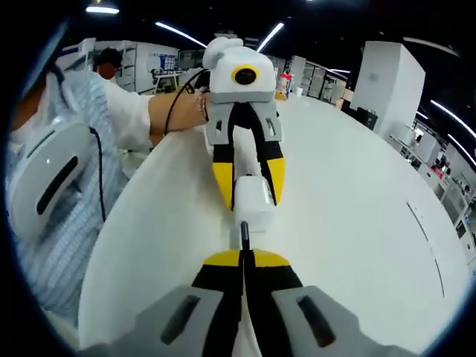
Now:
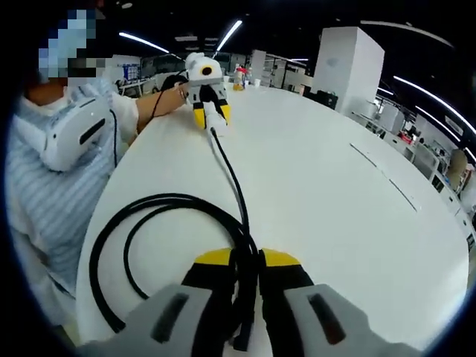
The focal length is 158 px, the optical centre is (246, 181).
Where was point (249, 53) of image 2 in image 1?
[289, 58]
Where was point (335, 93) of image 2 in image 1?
[375, 112]
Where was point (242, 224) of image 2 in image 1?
out of view
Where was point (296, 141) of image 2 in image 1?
[361, 208]
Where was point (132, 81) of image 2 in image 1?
[168, 71]
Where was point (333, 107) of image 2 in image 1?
[372, 127]
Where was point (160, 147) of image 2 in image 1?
[163, 207]
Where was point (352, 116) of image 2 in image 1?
[389, 140]
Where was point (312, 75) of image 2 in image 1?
[352, 89]
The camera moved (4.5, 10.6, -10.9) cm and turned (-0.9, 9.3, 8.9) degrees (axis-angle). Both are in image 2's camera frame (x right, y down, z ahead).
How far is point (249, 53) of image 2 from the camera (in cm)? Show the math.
Match in image 1: (289, 58)
Lens distortion: too large to triangulate
Estimated depth: about 495.9 cm
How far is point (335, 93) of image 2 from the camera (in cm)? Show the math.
Match in image 1: (375, 112)
Lens distortion: too large to triangulate
Estimated depth: about 232.0 cm
